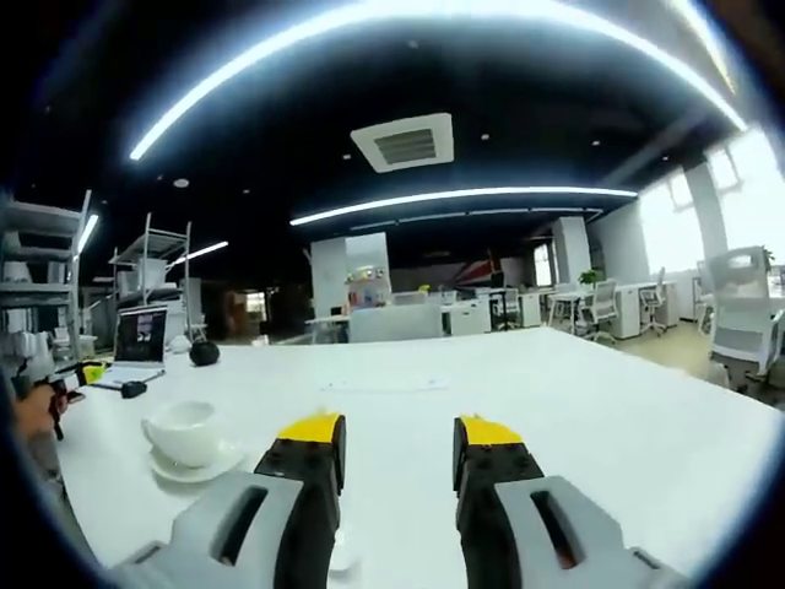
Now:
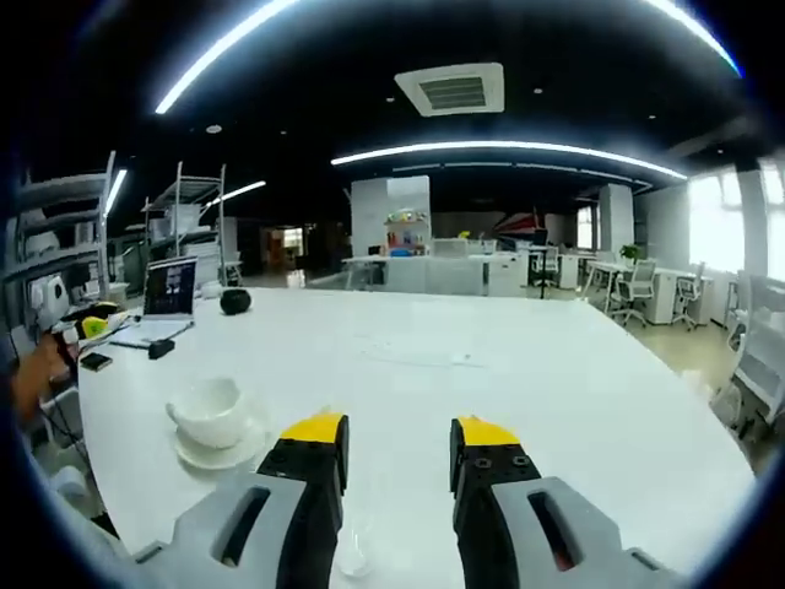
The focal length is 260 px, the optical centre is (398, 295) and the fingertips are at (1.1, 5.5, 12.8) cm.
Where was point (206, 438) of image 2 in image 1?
[181, 453]
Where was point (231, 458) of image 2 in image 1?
[205, 475]
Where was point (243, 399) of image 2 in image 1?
[217, 419]
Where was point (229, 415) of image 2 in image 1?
[204, 429]
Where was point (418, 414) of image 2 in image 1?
[394, 434]
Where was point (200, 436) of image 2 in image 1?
[175, 450]
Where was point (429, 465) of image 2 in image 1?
[410, 476]
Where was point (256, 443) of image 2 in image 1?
[230, 463]
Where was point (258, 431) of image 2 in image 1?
[231, 453]
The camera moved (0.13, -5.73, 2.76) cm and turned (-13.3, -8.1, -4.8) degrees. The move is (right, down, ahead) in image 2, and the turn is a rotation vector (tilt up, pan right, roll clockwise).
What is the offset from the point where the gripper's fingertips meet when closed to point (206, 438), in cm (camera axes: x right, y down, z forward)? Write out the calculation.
In image 1: (181, 453)
Lens distortion: large, but it has little effect on this depth
With the camera's turn undone = (181, 453) rotated by (13.3, 8.1, 4.8) degrees = (245, 356)
Parallax in y = 356 - 438 = -82 px
Pixels from centre = 356 - 295 = 61 px
Depth = (focal length * move down - pixels from centre * move ahead) / parallax = (260 * (-5.73) - 61 * 2.76) / (-82) = (-1489.8 - 168.36) / (-82) = -1658.16 / (-82) = 20.2 cm
Right of the camera: about -22.0 cm
Down from the camera: about 16.4 cm
Offset = (right, down, depth) - fingertips = (-22.0, 16.4, 20.2) - (1.1, 5.5, 12.8) = (-23.1, 10.9, 7.4) cm
Between the fingers? no
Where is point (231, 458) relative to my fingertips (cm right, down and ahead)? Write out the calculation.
In image 1: (205, 475)
Lens distortion: large, but it has little effect on this depth
With the camera's turn undone = (205, 475) rotated by (13.3, 8.1, 4.8) degrees = (264, 375)
Parallax in y = 375 - 458 = -83 px
Pixels from centre = 375 - 295 = 80 px
Depth = (focal length * move down - pixels from centre * move ahead) / parallax = (260 * (-5.73) - 80 * 2.76) / (-83) = (-1489.8 - 220.8) / (-83) = -1710.6 / (-83) = 20.6 cm
Right of the camera: about -19.1 cm
Down from the camera: about 18.6 cm
Offset = (right, down, depth) - fingertips = (-19.1, 18.6, 20.6) - (1.1, 5.5, 12.8) = (-20.2, 13.1, 7.8) cm
Between the fingers? no
